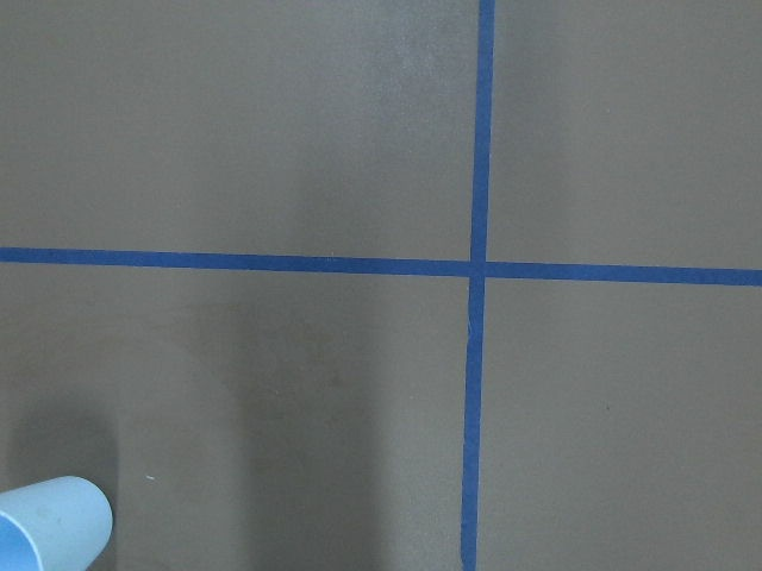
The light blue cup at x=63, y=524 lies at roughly 30 cm from the camera.
